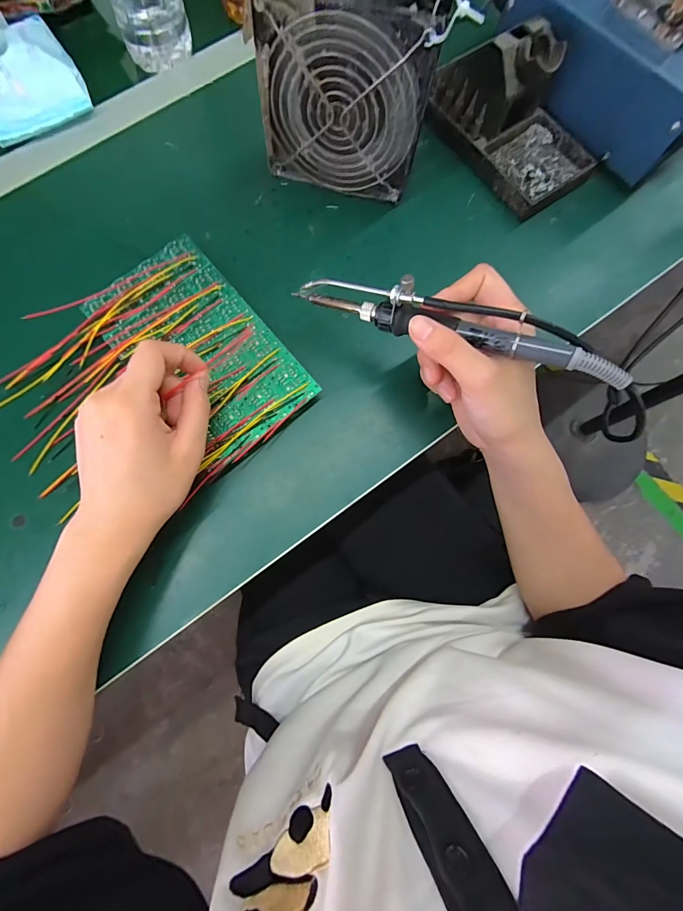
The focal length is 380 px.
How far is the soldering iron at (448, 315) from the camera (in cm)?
23.4
